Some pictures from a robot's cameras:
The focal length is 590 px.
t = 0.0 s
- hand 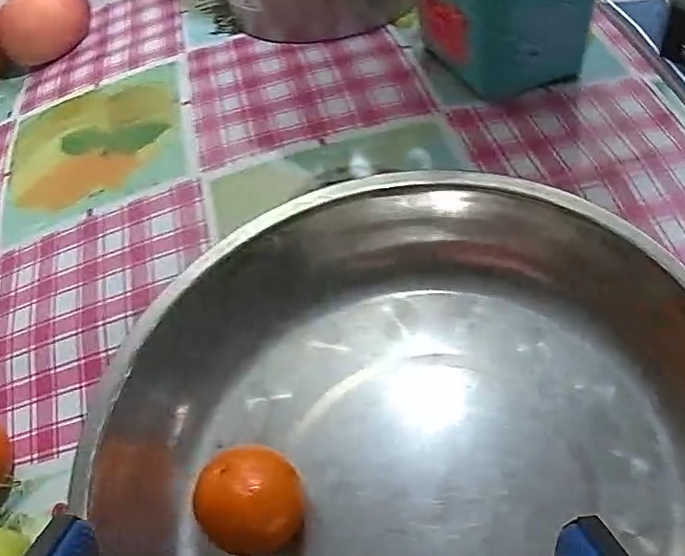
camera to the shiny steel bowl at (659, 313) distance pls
about 18.8 cm
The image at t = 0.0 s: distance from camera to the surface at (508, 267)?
about 22.0 cm
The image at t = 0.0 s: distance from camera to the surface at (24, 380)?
about 23.6 cm
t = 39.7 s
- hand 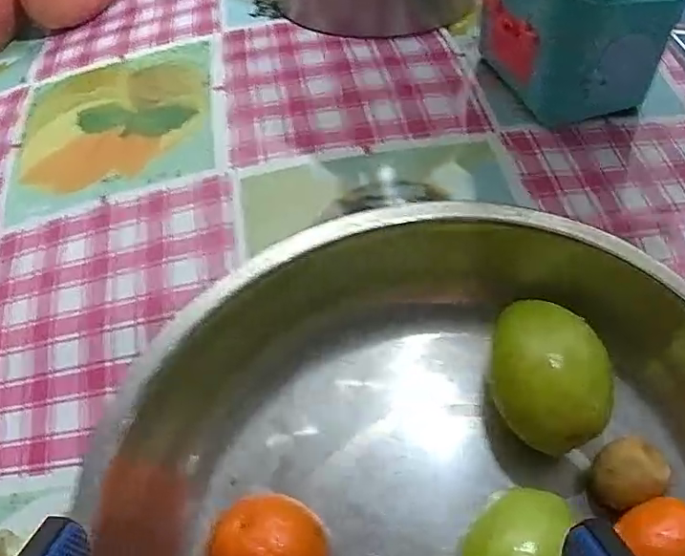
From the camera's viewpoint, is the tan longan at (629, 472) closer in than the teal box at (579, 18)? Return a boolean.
true
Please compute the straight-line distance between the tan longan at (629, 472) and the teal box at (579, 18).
about 17.2 cm
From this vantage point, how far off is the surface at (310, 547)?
about 14.9 cm
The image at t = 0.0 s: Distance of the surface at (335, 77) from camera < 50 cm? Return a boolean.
true
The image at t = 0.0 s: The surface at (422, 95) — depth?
about 29.7 cm
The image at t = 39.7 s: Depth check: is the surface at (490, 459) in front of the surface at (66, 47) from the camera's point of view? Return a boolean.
true
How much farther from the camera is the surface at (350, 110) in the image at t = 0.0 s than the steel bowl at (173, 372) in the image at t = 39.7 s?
11.7 cm
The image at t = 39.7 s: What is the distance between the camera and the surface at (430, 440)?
about 19.0 cm
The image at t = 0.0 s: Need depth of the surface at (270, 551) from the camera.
about 18.3 cm
